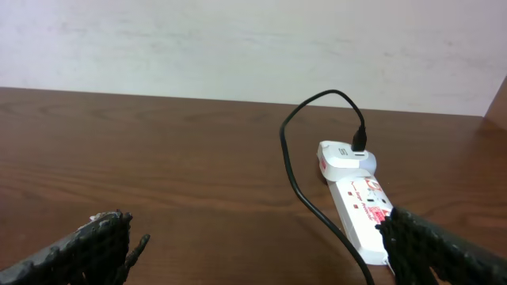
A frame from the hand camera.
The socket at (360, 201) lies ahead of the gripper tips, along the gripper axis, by 18 cm.
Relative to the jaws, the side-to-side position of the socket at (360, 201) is 13 cm to the right.
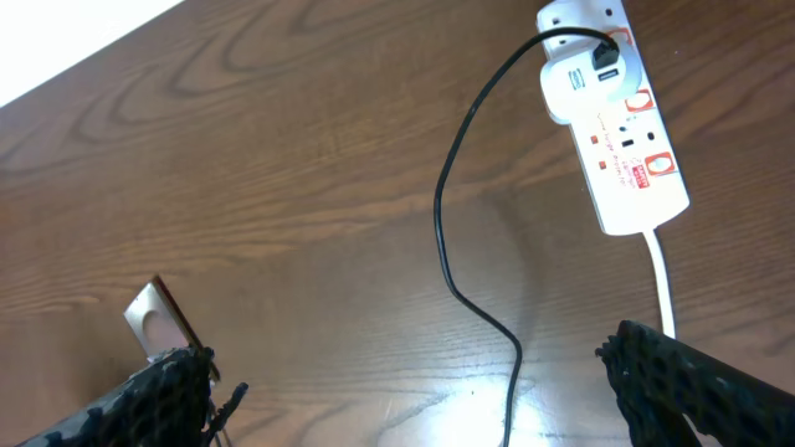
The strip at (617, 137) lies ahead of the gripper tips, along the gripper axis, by 26 cm.
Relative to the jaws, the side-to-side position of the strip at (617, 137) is 18 cm to the right.
